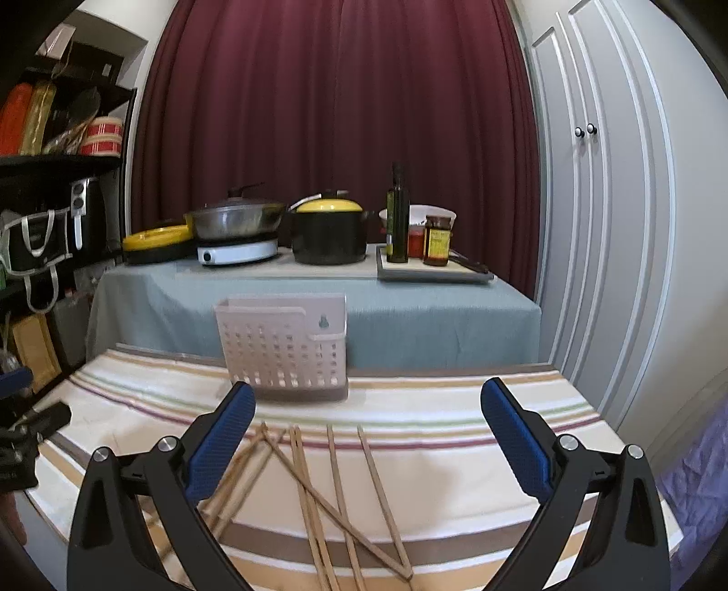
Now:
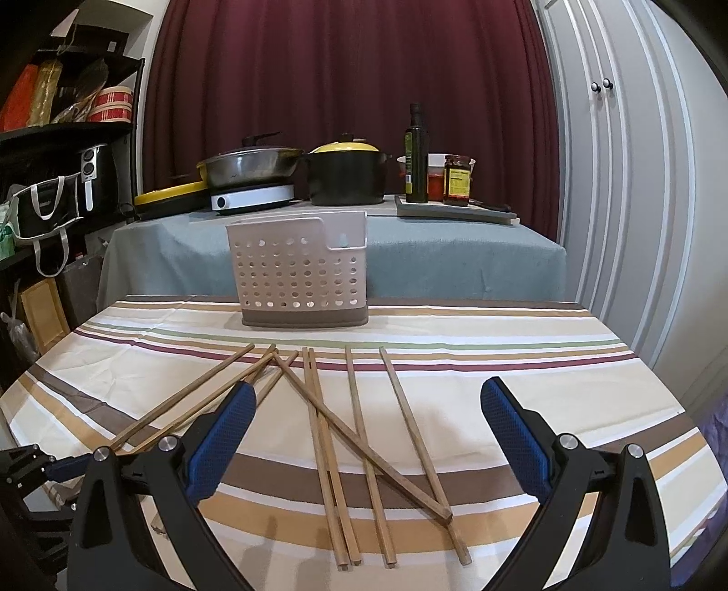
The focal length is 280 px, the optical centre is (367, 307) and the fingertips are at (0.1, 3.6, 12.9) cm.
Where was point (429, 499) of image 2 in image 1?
[394, 562]
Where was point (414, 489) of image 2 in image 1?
[383, 555]
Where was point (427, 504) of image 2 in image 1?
[393, 566]
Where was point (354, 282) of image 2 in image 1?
[334, 365]
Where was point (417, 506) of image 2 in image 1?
[386, 566]
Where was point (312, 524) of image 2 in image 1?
[306, 579]
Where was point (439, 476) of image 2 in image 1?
[404, 544]
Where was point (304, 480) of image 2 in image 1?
[297, 546]
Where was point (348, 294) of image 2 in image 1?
[329, 375]
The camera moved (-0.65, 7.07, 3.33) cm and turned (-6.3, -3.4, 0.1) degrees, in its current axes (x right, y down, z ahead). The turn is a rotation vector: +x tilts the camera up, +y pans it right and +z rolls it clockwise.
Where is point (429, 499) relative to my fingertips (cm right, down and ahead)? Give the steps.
Same point in image 1: (394, 562)
Lens distortion: too large to triangulate
Estimated depth ~ 14.4 cm
Right of the camera ~ 3.9 cm
Down from the camera ~ 12.3 cm
From the fingertips = (right, down, depth) - fingertips = (3.9, 12.3, 14.4) - (0.1, 3.6, 12.9) = (3.8, 8.7, 1.5) cm
Would the fingertips close on that exact spot? no
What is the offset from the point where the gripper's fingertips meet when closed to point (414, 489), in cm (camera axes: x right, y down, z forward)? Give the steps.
Same point in image 1: (383, 555)
Lens distortion: too large to triangulate
Estimated depth ~ 15.4 cm
Right of the camera ~ 3.1 cm
Down from the camera ~ 12.0 cm
From the fingertips = (right, down, depth) - fingertips = (3.1, 12.0, 15.4) - (0.1, 3.6, 12.9) = (3.0, 8.4, 2.5) cm
Would the fingertips close on that exact spot? no
